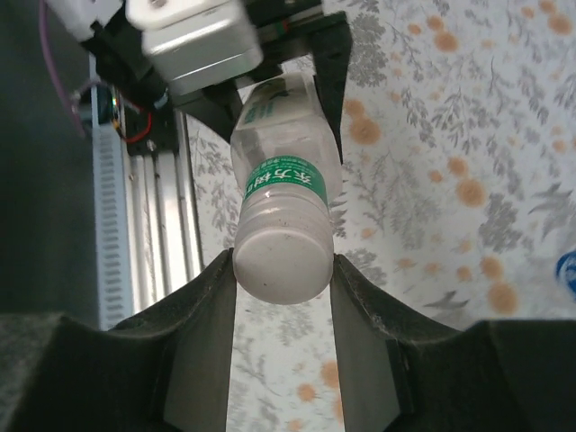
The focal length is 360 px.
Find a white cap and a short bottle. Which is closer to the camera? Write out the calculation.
White cap: pixel (283, 258), depth ≈ 13.3 cm
Short bottle: pixel (284, 150), depth ≈ 18.8 cm
Comparison: 13.3 < 18.8
Answer: white cap
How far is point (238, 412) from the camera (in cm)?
40.4
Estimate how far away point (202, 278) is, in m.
0.109
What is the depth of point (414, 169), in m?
0.504
